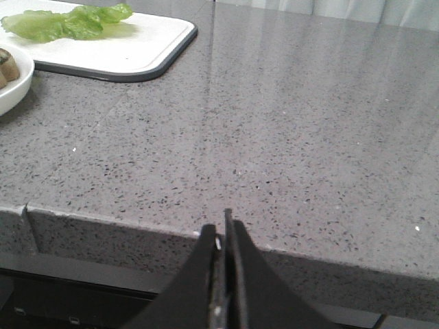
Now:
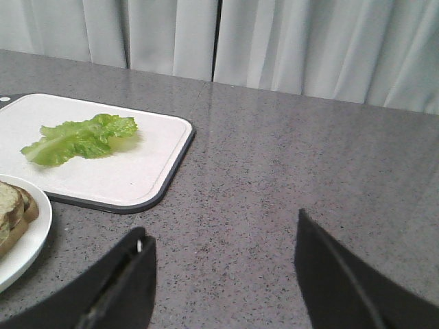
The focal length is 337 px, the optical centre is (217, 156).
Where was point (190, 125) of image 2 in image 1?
[192, 24]
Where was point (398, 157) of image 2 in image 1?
[420, 60]
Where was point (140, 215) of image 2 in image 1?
[138, 84]
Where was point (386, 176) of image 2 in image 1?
[411, 71]
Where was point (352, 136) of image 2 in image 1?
[370, 43]
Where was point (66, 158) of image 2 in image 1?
[53, 38]
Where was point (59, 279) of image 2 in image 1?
[42, 125]
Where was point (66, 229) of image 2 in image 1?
[52, 90]
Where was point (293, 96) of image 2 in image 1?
[302, 15]
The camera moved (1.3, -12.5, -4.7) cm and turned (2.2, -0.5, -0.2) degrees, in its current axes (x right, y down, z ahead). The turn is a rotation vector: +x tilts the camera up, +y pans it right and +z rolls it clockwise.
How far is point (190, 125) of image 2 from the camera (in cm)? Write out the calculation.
In image 1: (192, 24)
Lens distortion: small
With the camera's turn undone = (192, 24) rotated by (-2.2, 0.5, 0.2) degrees = (196, 39)
Disparity in y = 39 − 125 = -86 px
Pixels from centre = 39 − 156 = -117 px
Depth = (focal length × move down − pixels from centre × move ahead) ÷ disparity = (337 × (-12.5) − (-117) × (-4.7)) ÷ (-86) = (-4212.5 − 549.9) ÷ (-86) = -4762.4 ÷ (-86) = 55.4 cm
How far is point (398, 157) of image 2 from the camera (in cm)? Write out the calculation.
In image 1: (420, 60)
Lens distortion: small
With the camera's turn undone = (420, 60) rotated by (-2.2, 0.5, 0.2) degrees = (422, 74)
Disparity in y = 74 − 157 = -83 px
Pixels from centre = 74 − 156 = -82 px
Depth = (focal length × move down − pixels from centre × move ahead) ÷ disparity = (337 × (-12.5) − (-82) × (-4.7)) ÷ (-83) = (-4212.5 − 385.4) ÷ (-83) = -4597.9 ÷ (-83) = 55.4 cm
